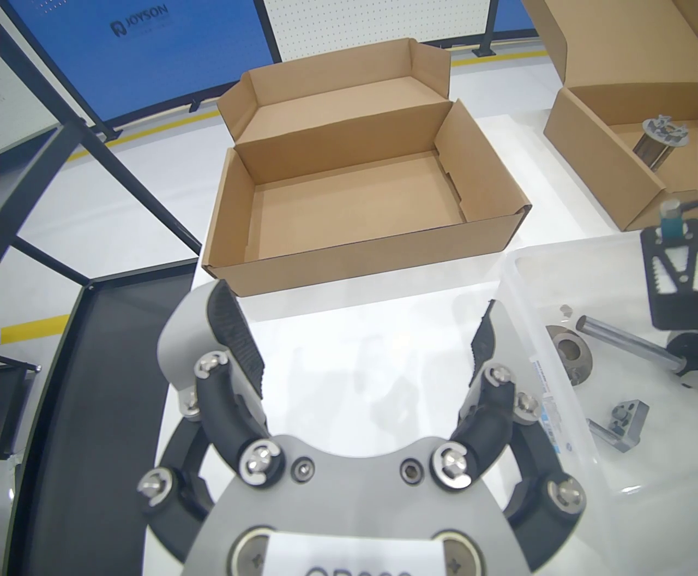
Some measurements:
Between the spot at pixel [454, 259] and the spot at pixel [371, 165], the one that lies farther from the camera is the spot at pixel [371, 165].
The z-distance from the camera to the spot at pixel [279, 287] is 305 millimeters.
The camera depth at the spot at pixel [370, 58] is 442 millimeters.
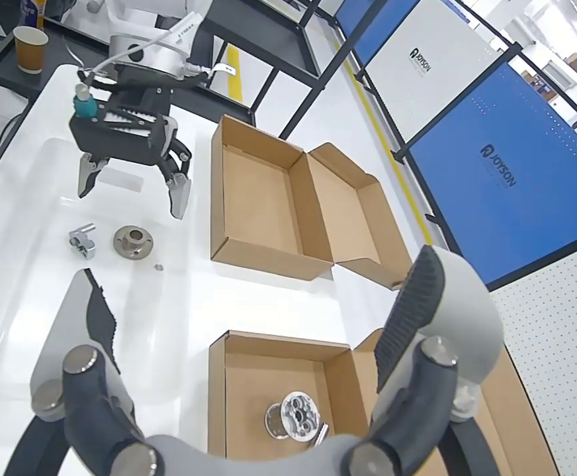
Between the spot at pixel [334, 6] and the spot at pixel [558, 134], the one that lies farther from the camera is the spot at pixel [334, 6].
The z-distance from the camera to the spot at pixel [462, 228] is 2281 millimeters.
The camera depth at the spot at pixel [243, 307] is 496 millimeters.
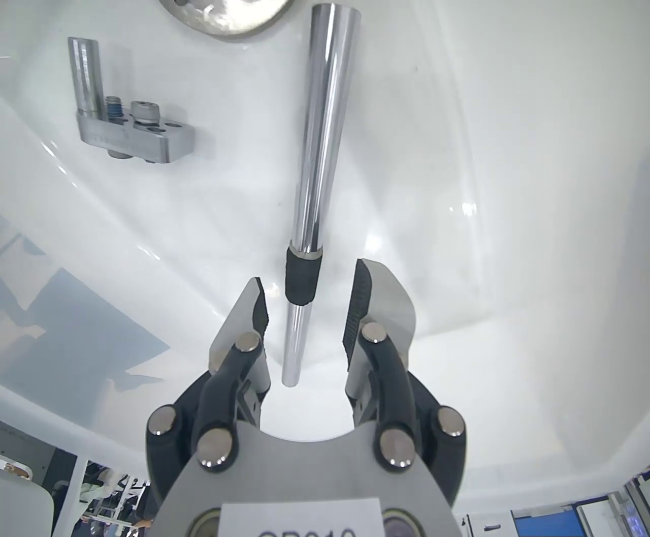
Between the spot at pixel [114, 282] and the spot at pixel [511, 218], the one that lies farther from the camera is the spot at pixel [114, 282].
The z-distance from the camera to the spot at pixel [442, 69] is 100 millimeters.
The camera depth at the spot at pixel [57, 255] is 163 millimeters.
